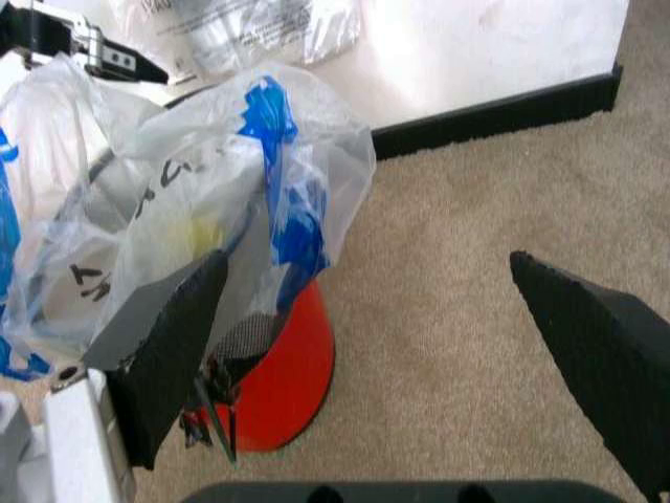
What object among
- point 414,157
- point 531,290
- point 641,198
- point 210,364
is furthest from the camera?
point 414,157

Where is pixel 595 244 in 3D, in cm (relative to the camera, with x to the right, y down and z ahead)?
(34.4, -1.0, 43.5)

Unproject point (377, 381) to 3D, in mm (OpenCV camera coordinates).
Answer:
(61, 121, 436)

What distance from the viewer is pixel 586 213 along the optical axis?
460mm

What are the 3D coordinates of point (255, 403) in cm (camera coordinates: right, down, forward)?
(-7.7, 11.6, 35.4)

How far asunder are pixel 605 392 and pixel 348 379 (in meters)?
0.38

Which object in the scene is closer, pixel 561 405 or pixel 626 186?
pixel 561 405

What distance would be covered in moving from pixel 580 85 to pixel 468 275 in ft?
0.96

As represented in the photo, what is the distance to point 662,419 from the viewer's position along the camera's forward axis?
0.220 ft

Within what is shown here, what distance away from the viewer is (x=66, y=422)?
62 mm

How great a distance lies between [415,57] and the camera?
51.9cm

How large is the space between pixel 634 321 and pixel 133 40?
22.50 inches

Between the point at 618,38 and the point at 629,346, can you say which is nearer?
the point at 629,346

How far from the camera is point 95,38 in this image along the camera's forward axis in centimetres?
30.4

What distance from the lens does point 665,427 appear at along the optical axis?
6.7 cm

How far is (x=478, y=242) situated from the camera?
0.49 metres

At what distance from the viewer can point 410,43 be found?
50.9 cm

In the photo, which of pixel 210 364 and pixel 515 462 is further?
pixel 515 462

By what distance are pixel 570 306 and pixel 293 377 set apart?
31.5 centimetres

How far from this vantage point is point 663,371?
67mm

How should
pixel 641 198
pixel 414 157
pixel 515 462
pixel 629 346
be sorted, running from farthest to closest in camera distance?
pixel 414 157 → pixel 641 198 → pixel 515 462 → pixel 629 346

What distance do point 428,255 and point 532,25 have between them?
0.28m

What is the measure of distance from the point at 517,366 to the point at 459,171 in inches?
10.39
